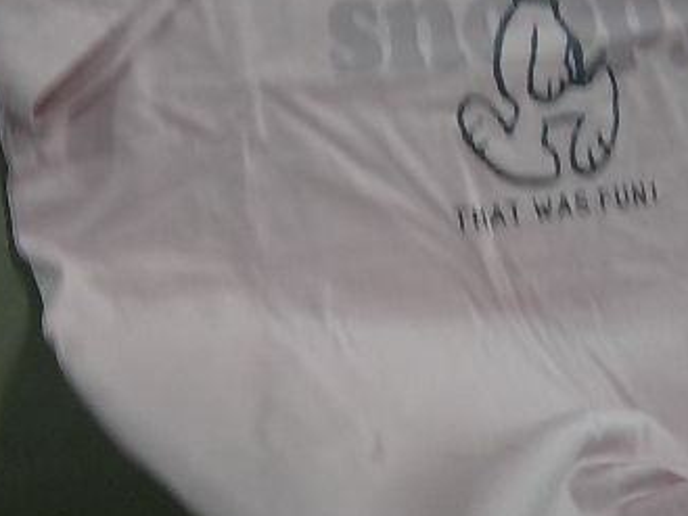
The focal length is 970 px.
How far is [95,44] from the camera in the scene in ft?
1.363

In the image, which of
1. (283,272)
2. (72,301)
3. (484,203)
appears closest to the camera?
(72,301)

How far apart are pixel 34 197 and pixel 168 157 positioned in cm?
5.9

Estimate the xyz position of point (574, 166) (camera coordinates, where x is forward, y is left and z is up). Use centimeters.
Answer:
(47.7, -11.2, 4.5)

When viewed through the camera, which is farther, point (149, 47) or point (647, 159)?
point (647, 159)

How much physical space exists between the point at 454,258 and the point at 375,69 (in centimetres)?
9.5

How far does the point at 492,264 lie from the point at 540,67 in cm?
9.8

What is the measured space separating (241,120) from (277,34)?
0.042 m

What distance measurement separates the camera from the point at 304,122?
436 mm

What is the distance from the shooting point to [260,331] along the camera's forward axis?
41.2 centimetres

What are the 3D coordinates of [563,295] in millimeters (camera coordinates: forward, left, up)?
(471, -106, -18)

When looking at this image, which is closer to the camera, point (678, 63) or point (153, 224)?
point (153, 224)

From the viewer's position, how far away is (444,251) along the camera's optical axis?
1.499ft

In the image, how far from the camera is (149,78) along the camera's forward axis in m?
0.423

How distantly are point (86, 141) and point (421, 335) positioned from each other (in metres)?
0.170

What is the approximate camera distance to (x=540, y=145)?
471mm

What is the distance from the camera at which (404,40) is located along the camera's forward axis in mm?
451

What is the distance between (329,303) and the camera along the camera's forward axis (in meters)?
0.437

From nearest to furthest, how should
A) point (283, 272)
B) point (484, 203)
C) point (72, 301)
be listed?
point (72, 301) < point (283, 272) < point (484, 203)

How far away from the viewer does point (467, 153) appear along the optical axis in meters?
0.461

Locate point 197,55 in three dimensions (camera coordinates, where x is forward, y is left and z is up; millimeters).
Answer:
(427, 64, 89)

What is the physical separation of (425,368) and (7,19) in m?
0.229

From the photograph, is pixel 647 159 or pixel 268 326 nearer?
pixel 268 326
